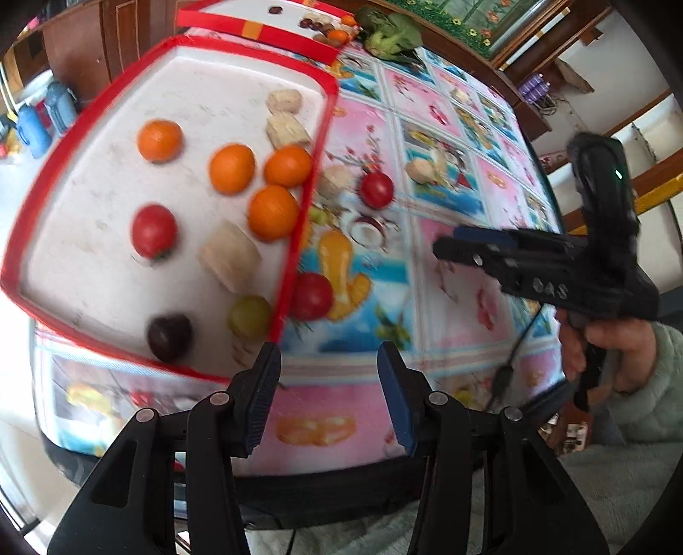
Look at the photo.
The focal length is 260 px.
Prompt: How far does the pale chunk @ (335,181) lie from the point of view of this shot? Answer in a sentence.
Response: The camera is 7.5 inches from the pale chunk @ (335,181).

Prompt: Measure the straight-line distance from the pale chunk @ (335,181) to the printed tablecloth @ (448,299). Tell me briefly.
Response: Estimated: 5.8 inches.

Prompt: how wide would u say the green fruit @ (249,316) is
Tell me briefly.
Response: 1.0 inches, roughly.

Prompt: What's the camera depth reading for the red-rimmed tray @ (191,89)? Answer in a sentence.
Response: I'd estimate 7.0 inches.

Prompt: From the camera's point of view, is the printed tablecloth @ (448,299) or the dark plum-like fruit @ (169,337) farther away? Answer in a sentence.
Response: The printed tablecloth, it's more distant.

